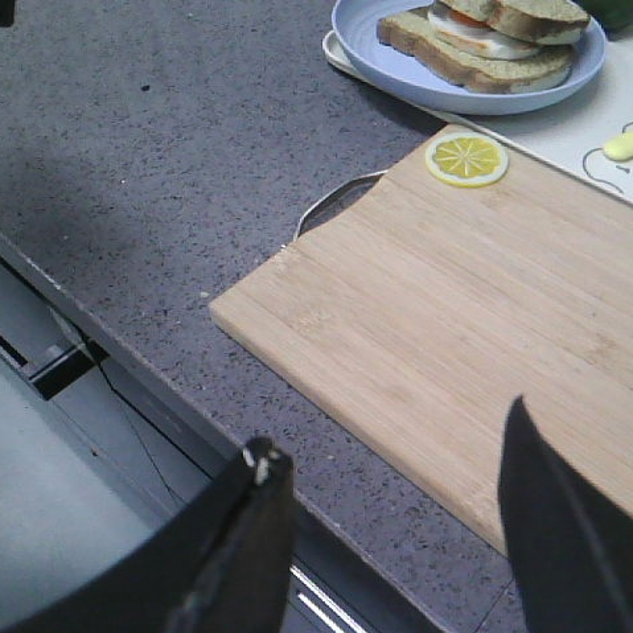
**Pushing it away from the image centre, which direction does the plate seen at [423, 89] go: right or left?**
Right

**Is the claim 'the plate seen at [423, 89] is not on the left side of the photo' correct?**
Yes

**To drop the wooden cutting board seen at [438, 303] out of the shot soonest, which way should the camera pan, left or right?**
Left

